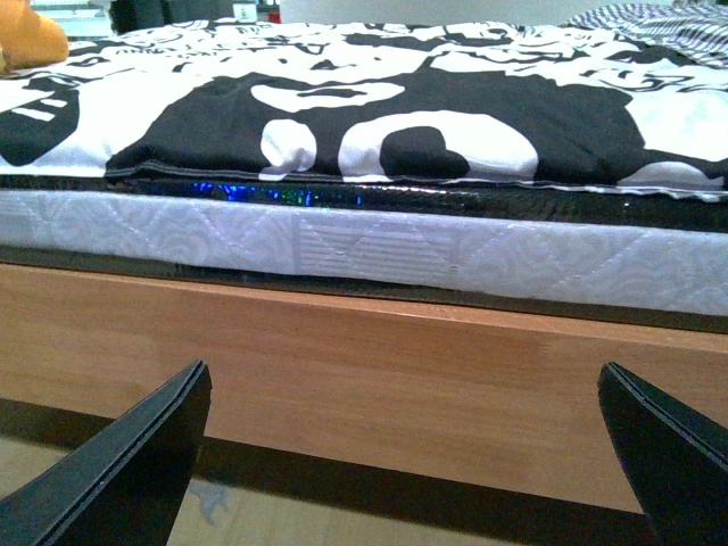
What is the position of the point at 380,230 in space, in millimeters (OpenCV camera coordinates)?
(10, -29, 274)

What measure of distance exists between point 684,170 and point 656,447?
0.20 meters

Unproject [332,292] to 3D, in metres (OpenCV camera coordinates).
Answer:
(-0.021, 0.010, 0.301)

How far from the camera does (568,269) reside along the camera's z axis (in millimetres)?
263

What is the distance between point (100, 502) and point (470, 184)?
233mm

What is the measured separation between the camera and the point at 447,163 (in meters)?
0.25

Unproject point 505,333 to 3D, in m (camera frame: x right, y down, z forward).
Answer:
(0.084, 0.033, 0.269)

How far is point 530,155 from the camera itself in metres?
0.24

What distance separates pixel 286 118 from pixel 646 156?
0.690 feet

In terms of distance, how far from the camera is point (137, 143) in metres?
0.29

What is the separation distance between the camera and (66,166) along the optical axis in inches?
12.09

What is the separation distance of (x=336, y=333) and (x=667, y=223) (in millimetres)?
201

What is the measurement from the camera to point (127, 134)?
0.30 metres

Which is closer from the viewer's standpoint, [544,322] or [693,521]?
[693,521]

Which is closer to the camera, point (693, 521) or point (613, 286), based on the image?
point (693, 521)

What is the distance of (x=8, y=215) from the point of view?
0.33m

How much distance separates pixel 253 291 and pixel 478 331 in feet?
0.49

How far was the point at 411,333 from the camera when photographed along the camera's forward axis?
28.5 centimetres

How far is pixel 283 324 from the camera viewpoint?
0.30 m

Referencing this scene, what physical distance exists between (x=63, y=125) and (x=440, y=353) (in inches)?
12.00
